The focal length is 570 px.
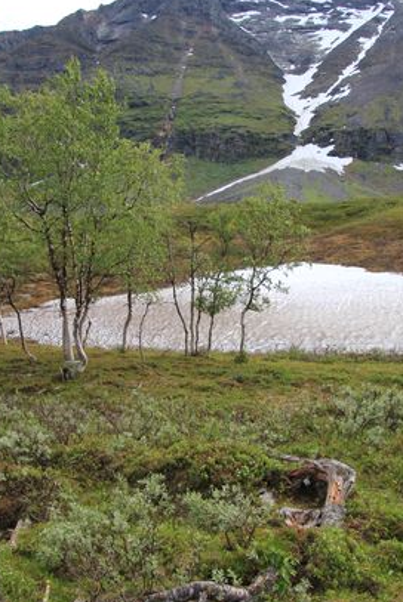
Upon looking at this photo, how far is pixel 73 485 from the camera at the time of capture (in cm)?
1392

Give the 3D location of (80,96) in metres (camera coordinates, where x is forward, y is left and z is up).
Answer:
(27.98, 6.02, 10.22)

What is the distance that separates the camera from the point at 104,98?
27.9 metres

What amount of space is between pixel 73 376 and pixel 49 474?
1656cm

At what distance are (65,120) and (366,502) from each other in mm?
21784

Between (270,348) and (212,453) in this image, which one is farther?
(270,348)

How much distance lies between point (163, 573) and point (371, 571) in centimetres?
350

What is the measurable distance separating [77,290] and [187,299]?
32.5 m

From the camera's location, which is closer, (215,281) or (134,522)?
(134,522)

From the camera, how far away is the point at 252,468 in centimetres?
1400

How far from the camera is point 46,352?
43.6 metres

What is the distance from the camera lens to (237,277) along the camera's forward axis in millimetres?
39275

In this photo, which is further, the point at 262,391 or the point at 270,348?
the point at 270,348

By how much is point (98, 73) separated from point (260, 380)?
1809 cm

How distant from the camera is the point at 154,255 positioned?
33488 mm

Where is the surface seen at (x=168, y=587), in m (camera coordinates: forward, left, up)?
(9.52, 0.52, -4.62)

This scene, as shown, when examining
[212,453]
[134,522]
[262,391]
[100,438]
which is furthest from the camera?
[262,391]

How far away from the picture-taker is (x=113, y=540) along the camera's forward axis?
9.91m

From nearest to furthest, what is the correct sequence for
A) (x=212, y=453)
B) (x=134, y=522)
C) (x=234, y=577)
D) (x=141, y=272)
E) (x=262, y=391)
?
(x=234, y=577), (x=134, y=522), (x=212, y=453), (x=262, y=391), (x=141, y=272)

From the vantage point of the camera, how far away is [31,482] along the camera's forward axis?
43.5ft

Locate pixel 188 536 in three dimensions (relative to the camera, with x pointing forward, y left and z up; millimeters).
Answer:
(10962, 222, -4391)

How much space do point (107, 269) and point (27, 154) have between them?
773cm

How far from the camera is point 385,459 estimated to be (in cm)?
1562
